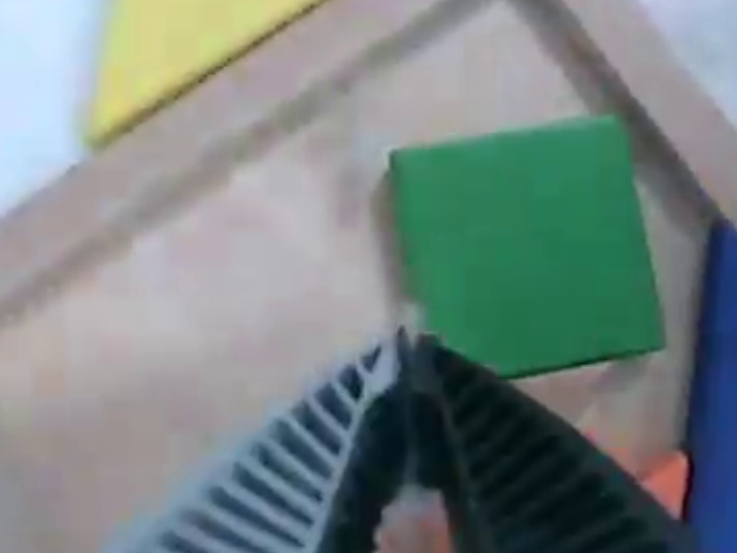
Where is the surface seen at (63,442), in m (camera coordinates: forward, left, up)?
(0.140, 0.043, -0.023)

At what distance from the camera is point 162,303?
142 millimetres

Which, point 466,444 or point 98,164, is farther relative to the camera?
point 98,164

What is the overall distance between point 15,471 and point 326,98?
0.228ft

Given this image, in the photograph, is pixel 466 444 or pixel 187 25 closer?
pixel 466 444

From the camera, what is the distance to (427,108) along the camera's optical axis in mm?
143

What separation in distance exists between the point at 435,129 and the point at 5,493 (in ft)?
0.267

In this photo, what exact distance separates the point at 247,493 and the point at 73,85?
0.077 meters

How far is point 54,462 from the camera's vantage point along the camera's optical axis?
14.0 centimetres

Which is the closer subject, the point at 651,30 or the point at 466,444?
the point at 466,444

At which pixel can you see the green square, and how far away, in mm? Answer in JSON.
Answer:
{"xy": [528, 243], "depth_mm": 135}

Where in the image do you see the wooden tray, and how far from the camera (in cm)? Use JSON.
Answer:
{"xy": [216, 121], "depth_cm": 13.8}

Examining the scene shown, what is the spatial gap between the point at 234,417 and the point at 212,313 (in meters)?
0.015

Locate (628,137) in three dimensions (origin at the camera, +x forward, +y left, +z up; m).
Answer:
(0.143, -0.041, 0.022)

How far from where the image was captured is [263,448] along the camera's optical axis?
106mm

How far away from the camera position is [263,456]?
0.106 m

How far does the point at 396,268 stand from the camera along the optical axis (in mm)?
142

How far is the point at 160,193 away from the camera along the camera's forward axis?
137 millimetres

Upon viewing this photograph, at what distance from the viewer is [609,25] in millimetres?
138
